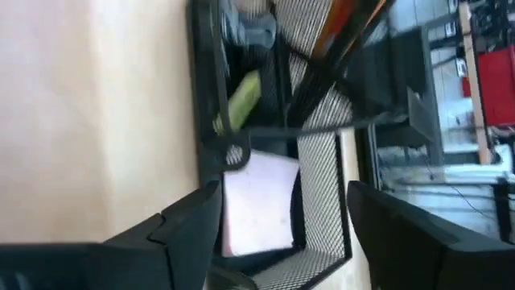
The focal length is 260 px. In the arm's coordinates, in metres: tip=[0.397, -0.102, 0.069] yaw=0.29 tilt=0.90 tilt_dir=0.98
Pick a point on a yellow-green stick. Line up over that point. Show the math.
Yellow-green stick: pixel (240, 101)
Going straight down, the gripper lands at: (186, 189)
Error right in the picture ≈ 0.024 m
Error up in the picture ≈ 0.059 m
Picture right, in the arm's axes = (cos(yaw), sin(yaw)) = (cos(0.29), sin(0.29)) = (0.958, 0.286)
Picture up, in the arm's axes = (-sin(yaw), cos(yaw)) = (-0.286, 0.958)
Move = error right * picture right + error up * picture up = 0.024 * (0.958, 0.286) + 0.059 * (-0.286, 0.958) = (0.006, 0.063) m
Target = tip + move = (0.397, -0.102) + (0.006, 0.063) = (0.403, -0.039) m
Distance to move = sqrt(0.006^2 + 0.063^2) = 0.063 m
Lined up to begin with (within 0.02 m)? 0.063 >= 0.02, so no
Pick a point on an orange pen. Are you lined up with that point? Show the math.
Orange pen: pixel (335, 21)
Going straight down, the gripper lands at: (186, 189)
Error right in the picture ≈ 0.055 m
Error up in the picture ≈ 0.106 m
Picture right, in the arm's axes = (cos(yaw), sin(yaw)) = (cos(0.29), sin(0.29)) = (0.958, 0.286)
Picture up, in the arm's axes = (-sin(yaw), cos(yaw)) = (-0.286, 0.958)
Move = error right * picture right + error up * picture up = 0.055 * (0.958, 0.286) + 0.106 * (-0.286, 0.958) = (0.022, 0.117) m
Target = tip + move = (0.397, -0.102) + (0.022, 0.117) = (0.419, 0.015) m
Distance to move = sqrt(0.022^2 + 0.117^2) = 0.119 m
Lined up (within 0.02 m)? 0.119 >= 0.02, so no
